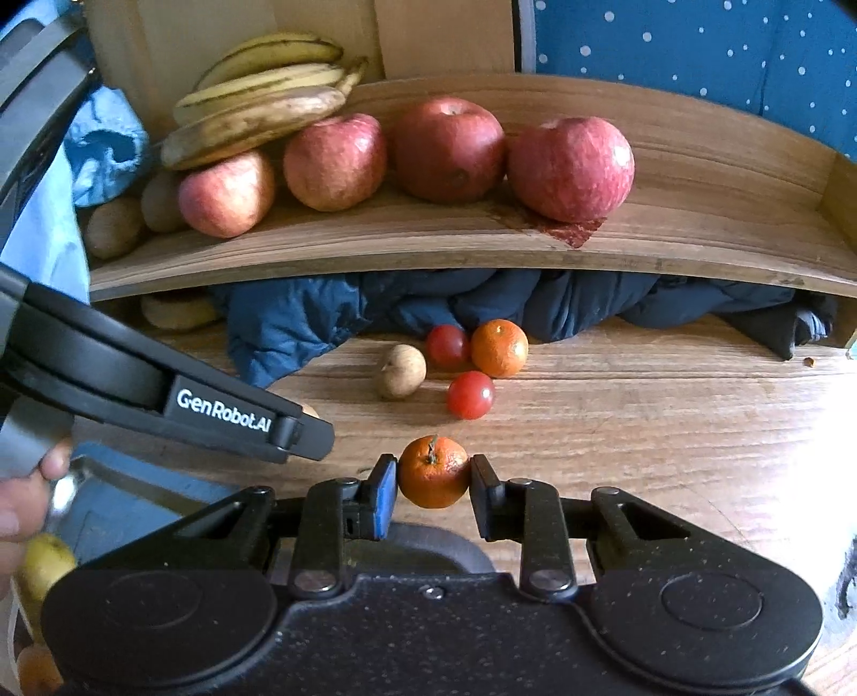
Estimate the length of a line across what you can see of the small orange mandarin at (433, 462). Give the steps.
Actual size ~ 2.6 cm
Opposite edges: (432, 509), (435, 435)
Size in the image = sqrt((435 - 432)**2 + (509 - 435)**2) = 74 px
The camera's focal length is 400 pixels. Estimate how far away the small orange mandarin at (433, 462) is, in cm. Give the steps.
Distance from the camera = focal length * actual size / size in the image = 400 * 2.6 / 74 = 14.1 cm
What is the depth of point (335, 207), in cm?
21.9
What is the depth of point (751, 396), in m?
0.191
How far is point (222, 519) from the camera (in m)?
0.075
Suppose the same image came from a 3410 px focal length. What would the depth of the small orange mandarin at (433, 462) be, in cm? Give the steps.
Distance from the camera = focal length * actual size / size in the image = 3410 * 2.6 / 74 = 119.8 cm
